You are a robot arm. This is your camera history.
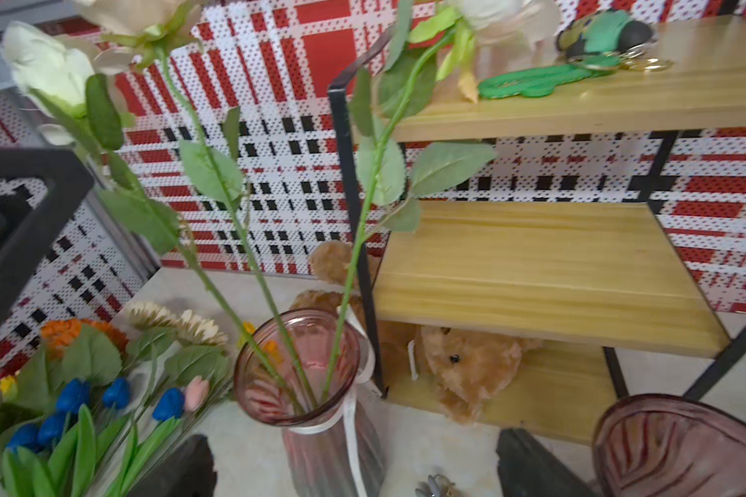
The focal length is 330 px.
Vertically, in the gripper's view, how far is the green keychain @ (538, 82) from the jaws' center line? up: 9.3 cm
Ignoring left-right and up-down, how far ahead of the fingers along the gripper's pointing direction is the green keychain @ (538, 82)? ~17.7 cm
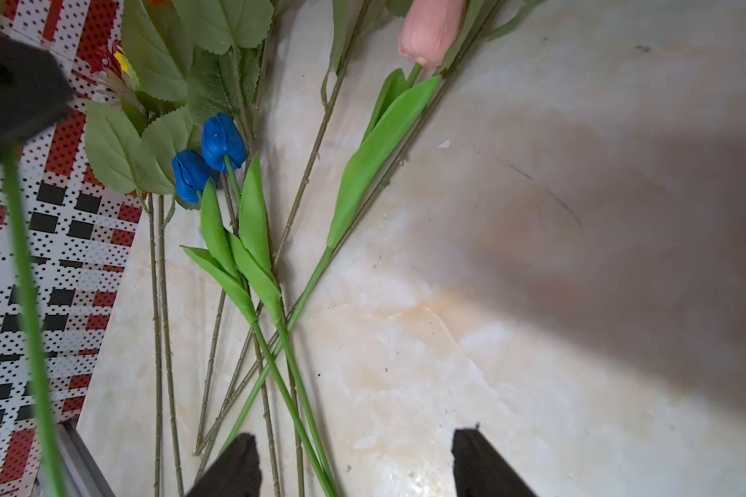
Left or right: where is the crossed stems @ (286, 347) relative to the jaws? left
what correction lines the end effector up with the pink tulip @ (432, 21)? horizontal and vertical right: 4.3 cm / up: 12.1 cm
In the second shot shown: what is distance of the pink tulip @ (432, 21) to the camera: ~18.7 cm
